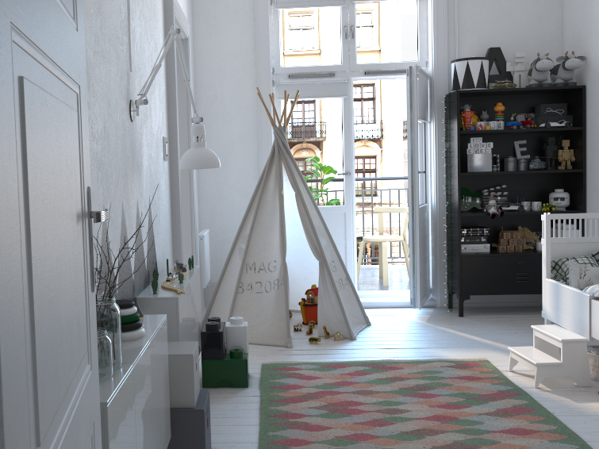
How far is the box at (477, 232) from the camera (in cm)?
538.1
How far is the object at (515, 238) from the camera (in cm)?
540.2
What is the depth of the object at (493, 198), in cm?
542.9
